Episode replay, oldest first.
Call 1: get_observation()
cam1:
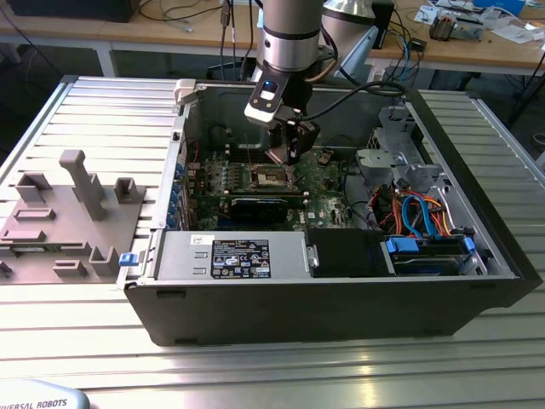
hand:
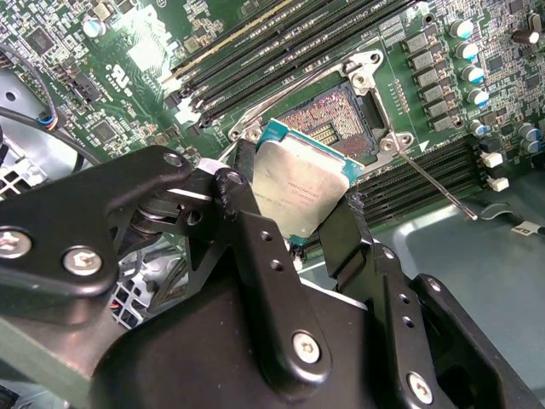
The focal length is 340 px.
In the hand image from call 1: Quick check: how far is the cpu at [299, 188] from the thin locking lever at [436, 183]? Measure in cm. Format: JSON {"value_cm": 13.2}
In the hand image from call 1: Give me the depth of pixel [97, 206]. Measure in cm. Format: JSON {"value_cm": 7.4}
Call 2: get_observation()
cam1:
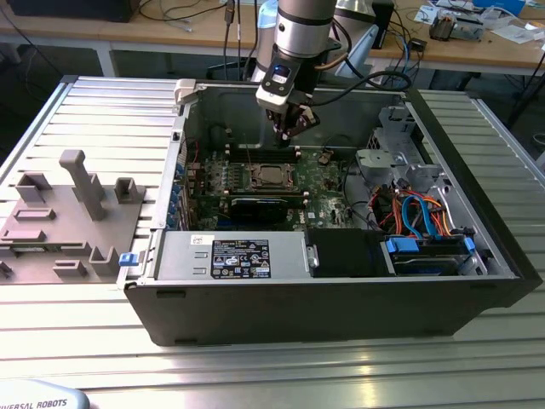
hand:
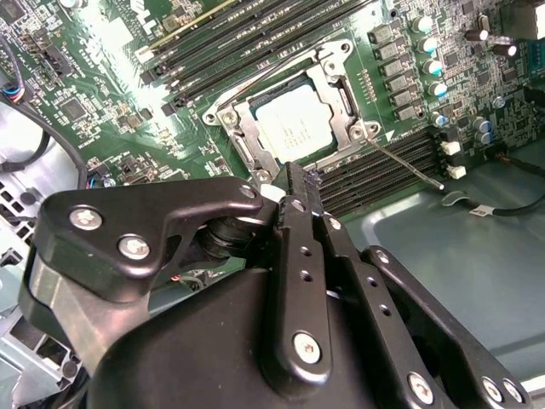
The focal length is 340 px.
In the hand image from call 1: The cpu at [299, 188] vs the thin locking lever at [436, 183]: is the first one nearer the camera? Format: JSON {"value": true}
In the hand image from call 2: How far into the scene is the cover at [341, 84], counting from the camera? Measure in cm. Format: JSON {"value_cm": 21.0}
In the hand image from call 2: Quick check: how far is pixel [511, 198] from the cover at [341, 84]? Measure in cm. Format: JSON {"value_cm": 12.9}
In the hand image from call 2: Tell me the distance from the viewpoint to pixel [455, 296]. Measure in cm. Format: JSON {"value_cm": 18.3}
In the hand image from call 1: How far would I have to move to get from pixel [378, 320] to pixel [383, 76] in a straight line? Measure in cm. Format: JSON {"value_cm": 15.3}
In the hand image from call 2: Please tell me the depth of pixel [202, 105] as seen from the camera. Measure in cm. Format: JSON {"value_cm": 21.5}
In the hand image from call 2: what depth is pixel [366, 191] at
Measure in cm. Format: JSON {"value_cm": 25.0}
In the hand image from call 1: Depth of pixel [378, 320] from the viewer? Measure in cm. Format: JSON {"value_cm": 8.9}
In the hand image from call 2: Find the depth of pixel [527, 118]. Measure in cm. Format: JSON {"value_cm": 23.0}
